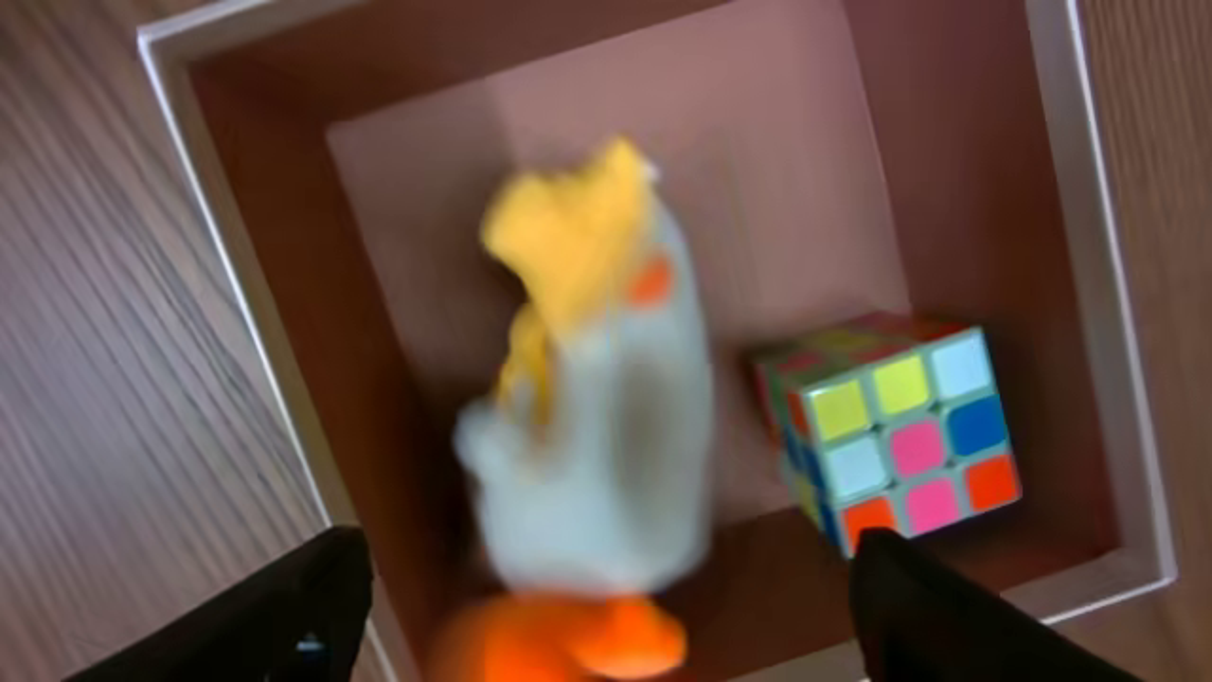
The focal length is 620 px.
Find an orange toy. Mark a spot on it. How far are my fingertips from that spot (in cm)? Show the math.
Where the fingertips would meet: at (599, 564), depth ≈ 9.5 cm
Orange toy: at (533, 637), depth ≈ 17.5 cm
Forward = object depth − fingertip depth = 17.5 − 9.5 = 8.0 cm
Right of the fingertips ≈ -1.9 cm
Down from the fingertips ≈ 5.1 cm
Total distance = √(forward² + right² + down²) = √(8.0² + (-1.9)² + 5.1²) = 9.7 cm
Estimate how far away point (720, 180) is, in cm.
22.2
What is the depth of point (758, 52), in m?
0.22
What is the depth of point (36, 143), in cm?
21.1
